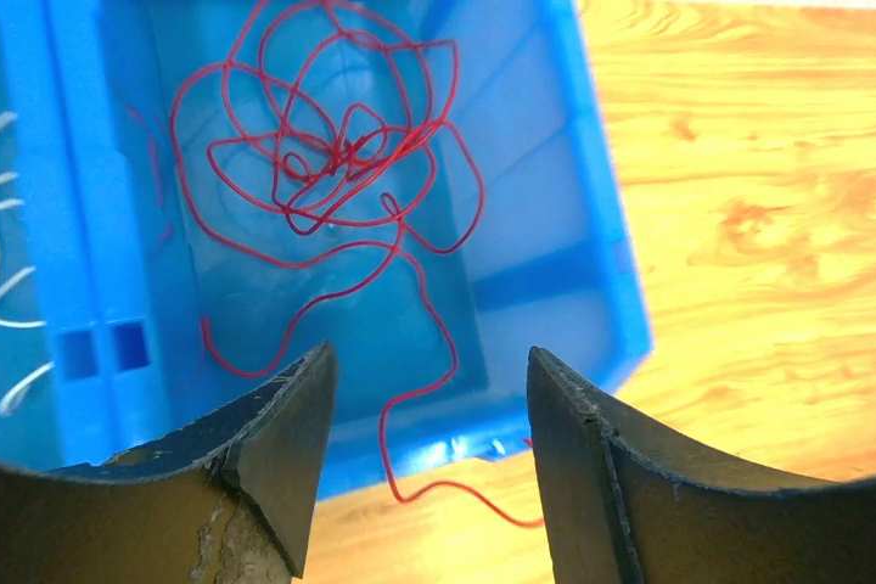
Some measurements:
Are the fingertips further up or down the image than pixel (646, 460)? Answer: up
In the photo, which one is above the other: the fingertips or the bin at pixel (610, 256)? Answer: the bin at pixel (610, 256)
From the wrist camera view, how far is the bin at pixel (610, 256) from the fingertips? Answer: roughly 6.6 centimetres
